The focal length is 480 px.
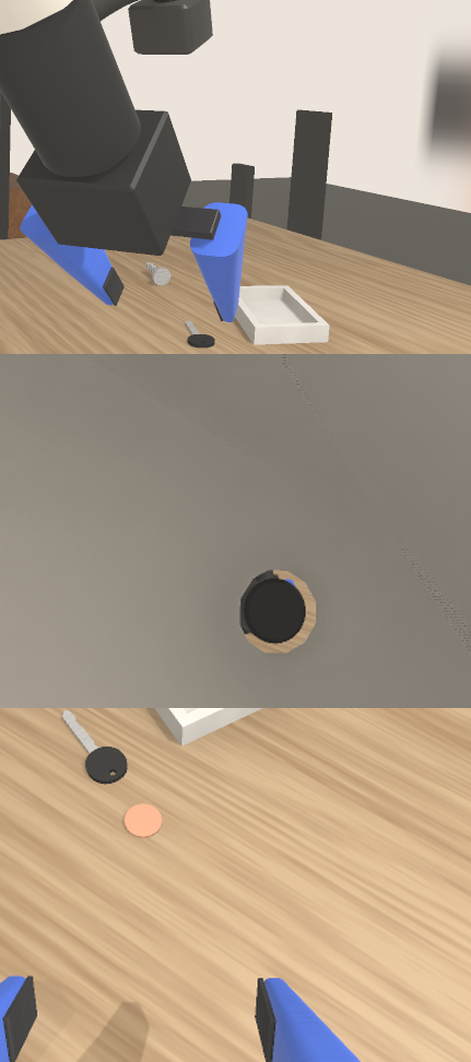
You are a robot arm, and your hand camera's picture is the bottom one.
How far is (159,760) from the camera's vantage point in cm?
27.1

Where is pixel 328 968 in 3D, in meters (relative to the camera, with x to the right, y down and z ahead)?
(0.044, 0.040, 0.236)

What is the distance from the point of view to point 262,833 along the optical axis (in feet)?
0.857

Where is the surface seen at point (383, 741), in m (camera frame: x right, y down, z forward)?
(0.084, -0.082, 0.297)

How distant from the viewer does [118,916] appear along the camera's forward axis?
232mm

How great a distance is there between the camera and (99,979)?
0.715 feet

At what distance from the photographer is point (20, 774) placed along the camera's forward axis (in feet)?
0.839

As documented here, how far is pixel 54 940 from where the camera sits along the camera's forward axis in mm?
222

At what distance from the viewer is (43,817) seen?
0.812ft

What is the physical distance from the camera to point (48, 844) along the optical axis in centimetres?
24.2

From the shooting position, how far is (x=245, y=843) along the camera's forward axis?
0.258 meters

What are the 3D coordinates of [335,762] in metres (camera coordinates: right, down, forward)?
(0.055, -0.069, 0.286)
